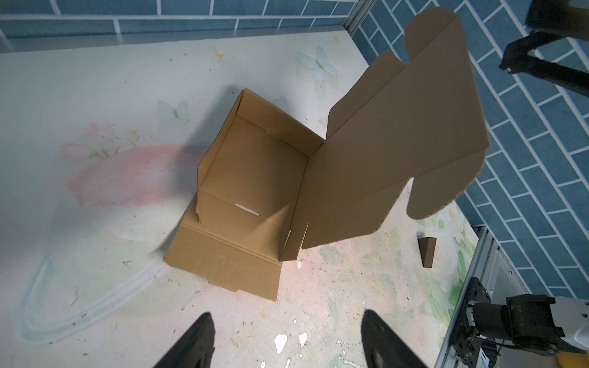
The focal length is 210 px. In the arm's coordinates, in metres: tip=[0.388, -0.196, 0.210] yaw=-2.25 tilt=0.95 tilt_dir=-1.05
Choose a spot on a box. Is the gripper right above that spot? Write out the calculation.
Box: pixel (291, 190)
Spot straight below the gripper: (217, 297)
Offset right in the picture ≈ 0.099 m
Offset up in the picture ≈ 0.151 m
Picture right, in the arm's axes = (cos(yaw), sin(yaw)) = (cos(-2.25), sin(-2.25)) = (-0.628, -0.778)
Picture up, in the arm's axes = (-sin(yaw), cos(yaw)) = (0.778, -0.628)
Move = offset right × picture right + offset up × picture up = 0.099 × (-0.628, -0.778) + 0.151 × (0.778, -0.628) = (0.055, -0.172) m
New position = tip + move = (0.388, -0.196) + (0.055, -0.172) = (0.443, -0.368) m
Distance to move = √(0.055² + (-0.172)²) = 0.181 m
Lined up (within 0.02 m)? 0.181 ≥ 0.02, so no
